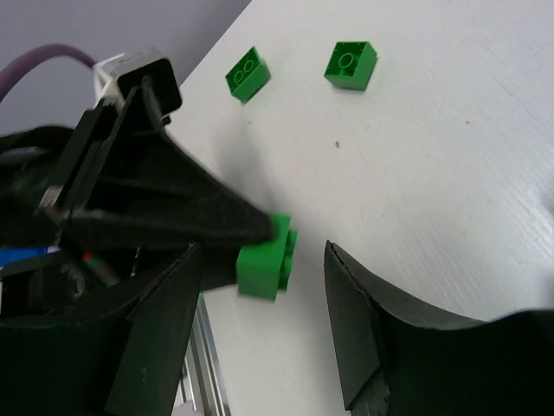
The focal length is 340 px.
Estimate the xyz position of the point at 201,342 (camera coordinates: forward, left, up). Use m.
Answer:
(0.359, 0.081, -0.138)

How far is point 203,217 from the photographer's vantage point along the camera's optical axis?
0.152 metres

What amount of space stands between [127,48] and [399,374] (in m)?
0.524

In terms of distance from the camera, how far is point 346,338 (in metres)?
0.104

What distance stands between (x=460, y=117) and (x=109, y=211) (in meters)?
0.229

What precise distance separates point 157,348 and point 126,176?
0.099 m

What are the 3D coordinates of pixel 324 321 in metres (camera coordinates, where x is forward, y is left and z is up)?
(0.272, -0.038, -0.087)

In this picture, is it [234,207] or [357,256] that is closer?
[234,207]

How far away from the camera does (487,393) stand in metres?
0.041

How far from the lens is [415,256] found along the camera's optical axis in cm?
23.6

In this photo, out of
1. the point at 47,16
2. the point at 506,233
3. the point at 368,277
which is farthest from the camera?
the point at 47,16

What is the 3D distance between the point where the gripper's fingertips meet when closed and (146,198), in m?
0.060

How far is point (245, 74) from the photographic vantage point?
1.215 feet

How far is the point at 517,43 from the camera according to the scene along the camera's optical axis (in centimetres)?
22.0

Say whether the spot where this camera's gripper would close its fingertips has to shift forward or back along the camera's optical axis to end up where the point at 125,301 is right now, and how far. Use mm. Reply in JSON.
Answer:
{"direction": "back", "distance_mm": 67}

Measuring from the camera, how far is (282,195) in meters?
0.325

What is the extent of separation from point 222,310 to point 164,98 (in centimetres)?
21.1

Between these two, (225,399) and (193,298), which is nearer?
(193,298)

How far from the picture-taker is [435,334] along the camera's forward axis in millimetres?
47

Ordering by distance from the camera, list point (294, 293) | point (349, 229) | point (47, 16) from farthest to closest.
point (47, 16) → point (294, 293) → point (349, 229)

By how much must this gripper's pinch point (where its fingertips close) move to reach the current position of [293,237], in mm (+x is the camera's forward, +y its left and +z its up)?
(16, -14, 5)

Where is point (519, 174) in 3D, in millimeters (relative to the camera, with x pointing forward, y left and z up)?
(206, -149, 24)

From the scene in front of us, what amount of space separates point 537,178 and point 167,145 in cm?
21.4

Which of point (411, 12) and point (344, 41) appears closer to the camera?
point (411, 12)

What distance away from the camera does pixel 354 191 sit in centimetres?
27.6

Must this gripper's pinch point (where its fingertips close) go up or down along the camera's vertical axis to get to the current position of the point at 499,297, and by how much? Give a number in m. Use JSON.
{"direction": "down", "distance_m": 0.034}

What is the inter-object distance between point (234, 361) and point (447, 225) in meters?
0.227
